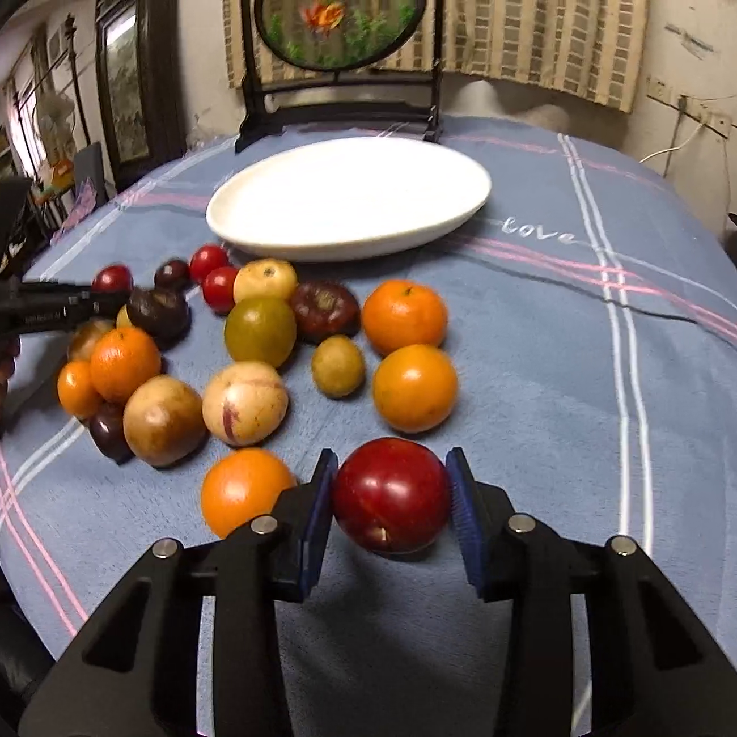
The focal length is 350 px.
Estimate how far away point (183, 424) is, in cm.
13.5
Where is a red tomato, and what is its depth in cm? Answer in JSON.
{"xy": [217, 285], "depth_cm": 19.7}
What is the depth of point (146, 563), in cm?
5.5
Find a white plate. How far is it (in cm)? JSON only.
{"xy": [343, 198], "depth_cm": 30.5}
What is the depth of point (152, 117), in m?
0.951
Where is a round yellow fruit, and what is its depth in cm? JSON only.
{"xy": [265, 277], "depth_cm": 18.5}
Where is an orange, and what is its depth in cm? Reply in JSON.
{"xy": [416, 385], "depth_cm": 13.6}
